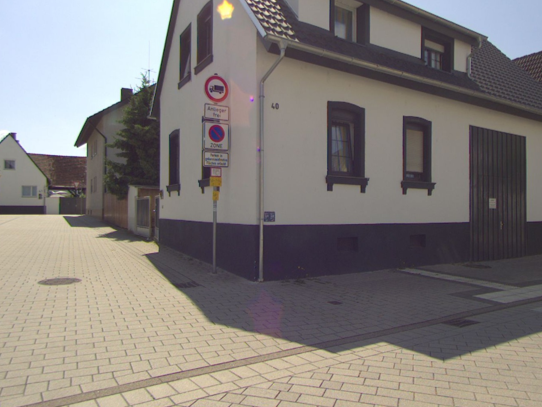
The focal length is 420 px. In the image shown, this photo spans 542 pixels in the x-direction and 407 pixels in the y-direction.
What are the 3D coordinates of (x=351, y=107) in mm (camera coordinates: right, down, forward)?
(1924, -2185, 10055)

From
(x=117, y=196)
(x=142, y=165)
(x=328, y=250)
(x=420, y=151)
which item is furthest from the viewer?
(x=117, y=196)

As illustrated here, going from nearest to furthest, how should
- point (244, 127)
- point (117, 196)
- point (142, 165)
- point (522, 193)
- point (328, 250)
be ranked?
point (244, 127)
point (328, 250)
point (522, 193)
point (142, 165)
point (117, 196)

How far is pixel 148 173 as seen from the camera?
1947 centimetres

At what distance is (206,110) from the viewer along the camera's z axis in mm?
9342

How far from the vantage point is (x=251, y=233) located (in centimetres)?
852

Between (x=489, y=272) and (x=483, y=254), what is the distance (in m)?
2.99

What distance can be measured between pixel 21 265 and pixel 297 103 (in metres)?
7.38

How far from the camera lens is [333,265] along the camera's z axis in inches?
380

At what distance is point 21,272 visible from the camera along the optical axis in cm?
886

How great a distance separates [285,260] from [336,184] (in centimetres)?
217

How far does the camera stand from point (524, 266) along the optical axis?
38.1 ft

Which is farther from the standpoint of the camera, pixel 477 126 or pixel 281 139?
pixel 477 126

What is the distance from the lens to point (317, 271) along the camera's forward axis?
30.4 feet

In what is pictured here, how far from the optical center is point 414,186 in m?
11.4

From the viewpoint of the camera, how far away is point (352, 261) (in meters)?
9.98

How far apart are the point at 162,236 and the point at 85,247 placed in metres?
2.45

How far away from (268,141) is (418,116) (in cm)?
507

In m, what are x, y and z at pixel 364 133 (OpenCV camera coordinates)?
(2.29, -1.66, 10.36)

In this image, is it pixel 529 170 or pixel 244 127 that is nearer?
pixel 244 127

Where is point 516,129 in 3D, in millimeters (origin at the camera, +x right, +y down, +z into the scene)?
(8417, -2445, 14556)

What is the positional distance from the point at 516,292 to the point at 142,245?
426 inches

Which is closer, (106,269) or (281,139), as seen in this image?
(281,139)
